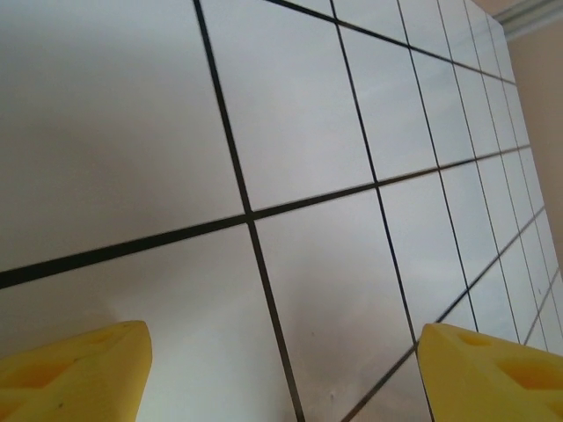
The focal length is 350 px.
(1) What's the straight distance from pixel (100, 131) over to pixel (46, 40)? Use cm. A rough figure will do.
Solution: 3 centimetres
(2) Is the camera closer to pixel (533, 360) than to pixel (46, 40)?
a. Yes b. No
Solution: a.
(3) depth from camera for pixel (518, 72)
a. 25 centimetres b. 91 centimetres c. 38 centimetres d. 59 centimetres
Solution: d.
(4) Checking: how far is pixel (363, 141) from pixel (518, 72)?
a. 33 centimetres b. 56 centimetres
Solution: b.
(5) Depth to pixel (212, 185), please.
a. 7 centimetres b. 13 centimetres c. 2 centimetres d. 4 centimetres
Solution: b.
